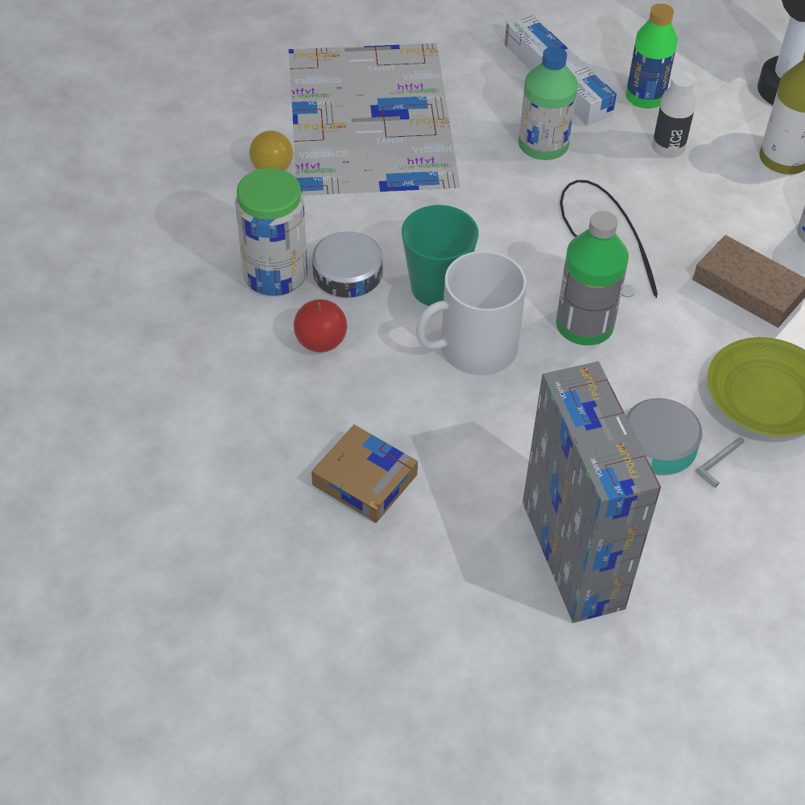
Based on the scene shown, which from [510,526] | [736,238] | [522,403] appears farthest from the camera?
[736,238]

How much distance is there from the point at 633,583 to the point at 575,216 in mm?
570

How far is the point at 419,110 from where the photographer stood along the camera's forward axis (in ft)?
6.162

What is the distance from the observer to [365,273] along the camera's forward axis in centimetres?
164.4

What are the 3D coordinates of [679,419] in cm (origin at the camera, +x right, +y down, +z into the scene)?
(30.3, 1.8, 151.8)

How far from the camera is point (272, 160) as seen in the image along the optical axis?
1755 mm

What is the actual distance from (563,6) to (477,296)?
2.063 ft

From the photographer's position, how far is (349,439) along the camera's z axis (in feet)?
4.928

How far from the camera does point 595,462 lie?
1.251 meters

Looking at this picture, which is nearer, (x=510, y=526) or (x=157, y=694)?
(x=157, y=694)

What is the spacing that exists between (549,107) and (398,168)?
0.211 meters

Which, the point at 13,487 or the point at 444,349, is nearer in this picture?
the point at 13,487

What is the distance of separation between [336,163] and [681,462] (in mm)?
626

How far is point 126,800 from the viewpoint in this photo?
127.8cm

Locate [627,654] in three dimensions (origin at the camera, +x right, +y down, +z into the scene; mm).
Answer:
(224, 251, 1380)

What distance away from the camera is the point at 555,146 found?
180.6cm

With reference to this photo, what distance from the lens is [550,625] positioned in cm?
139.8
